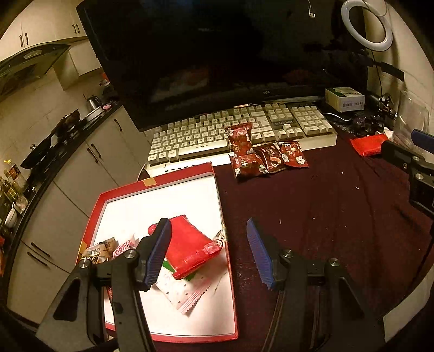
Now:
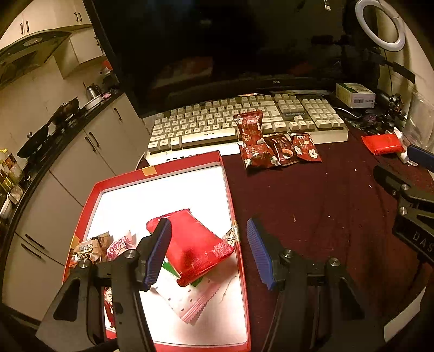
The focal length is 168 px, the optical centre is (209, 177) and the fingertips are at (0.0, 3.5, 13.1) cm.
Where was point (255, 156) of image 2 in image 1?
[243, 165]
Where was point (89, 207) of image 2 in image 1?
[95, 215]
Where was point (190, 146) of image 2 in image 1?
[186, 158]
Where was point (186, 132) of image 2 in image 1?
[182, 145]
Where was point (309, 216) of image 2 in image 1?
[295, 219]
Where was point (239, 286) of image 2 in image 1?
[229, 282]
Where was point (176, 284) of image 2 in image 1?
[172, 278]
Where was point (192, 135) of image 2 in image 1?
[188, 148]
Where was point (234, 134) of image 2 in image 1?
[226, 146]
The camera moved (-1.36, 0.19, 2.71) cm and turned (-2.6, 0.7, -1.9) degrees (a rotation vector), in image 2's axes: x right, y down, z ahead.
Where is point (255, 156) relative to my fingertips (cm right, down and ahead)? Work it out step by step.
Same point in image 1: (243, 165)
Lens distortion: too large to triangulate
Depth by eye ≈ 23.9 cm
Right of the camera ≈ 6.8 cm
Down from the camera ≈ -3.2 cm
From the fingertips = (right, down, depth) - fingertips = (6.8, -3.2, 23.9) - (0.0, 3.5, 13.1) = (6.8, -6.7, 10.8) cm
Between the fingers? no
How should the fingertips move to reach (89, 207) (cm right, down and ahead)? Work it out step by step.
Same point in image 1: (95, 215)
Lens distortion: too large to triangulate
Depth by eye ≈ 25.6 cm
Right of the camera ≈ -22.6 cm
Down from the camera ≈ 5.5 cm
From the fingertips = (right, down, depth) - fingertips = (-22.6, 5.5, 25.6) - (0.0, 3.5, 13.1) = (-22.6, 2.0, 12.5) cm
Between the fingers? no
